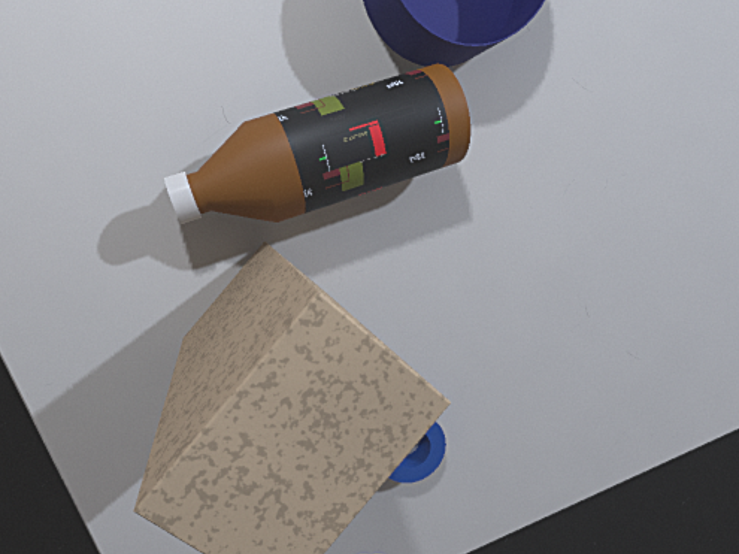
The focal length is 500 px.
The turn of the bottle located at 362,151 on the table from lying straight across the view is 17°.
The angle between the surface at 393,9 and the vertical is 0°.
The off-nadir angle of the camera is 19°.
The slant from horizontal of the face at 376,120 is 15°.
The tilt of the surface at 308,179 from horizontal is 23°.
